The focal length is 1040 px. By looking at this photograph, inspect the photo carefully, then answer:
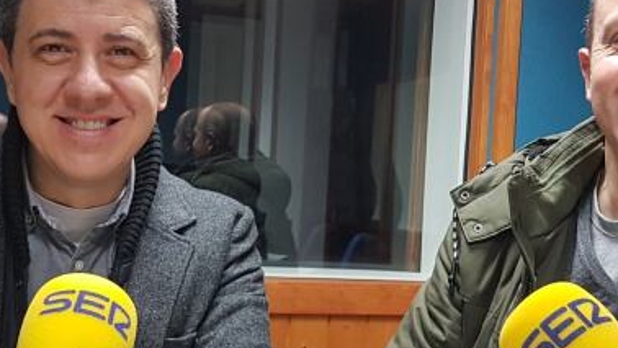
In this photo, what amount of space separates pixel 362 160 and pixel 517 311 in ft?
6.68

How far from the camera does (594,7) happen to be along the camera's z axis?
162cm

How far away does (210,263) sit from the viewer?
4.78ft

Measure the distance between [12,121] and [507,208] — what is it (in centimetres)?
74

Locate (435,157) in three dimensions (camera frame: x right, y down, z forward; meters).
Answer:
(0.35, -0.05, 2.90)

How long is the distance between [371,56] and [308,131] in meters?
0.28

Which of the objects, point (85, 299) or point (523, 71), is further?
point (523, 71)

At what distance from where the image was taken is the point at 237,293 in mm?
1477

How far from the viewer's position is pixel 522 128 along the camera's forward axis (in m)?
2.73

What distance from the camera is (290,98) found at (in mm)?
2850

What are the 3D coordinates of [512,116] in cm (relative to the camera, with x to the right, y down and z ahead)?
(53, -15, 272)

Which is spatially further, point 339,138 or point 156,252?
point 339,138

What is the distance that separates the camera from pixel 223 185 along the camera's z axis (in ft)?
9.00

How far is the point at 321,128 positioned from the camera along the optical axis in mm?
2886

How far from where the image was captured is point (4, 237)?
54.3 inches

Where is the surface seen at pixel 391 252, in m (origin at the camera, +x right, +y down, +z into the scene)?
(0.23, 0.22, 2.88)

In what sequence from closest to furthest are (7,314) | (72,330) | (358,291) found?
1. (72,330)
2. (7,314)
3. (358,291)

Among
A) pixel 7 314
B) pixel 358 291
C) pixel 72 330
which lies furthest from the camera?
pixel 358 291

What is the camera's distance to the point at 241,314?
1450 millimetres

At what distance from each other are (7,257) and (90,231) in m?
0.12

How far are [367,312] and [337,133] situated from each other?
21.6 inches

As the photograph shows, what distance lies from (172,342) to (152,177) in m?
0.25

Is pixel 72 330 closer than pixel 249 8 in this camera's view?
Yes
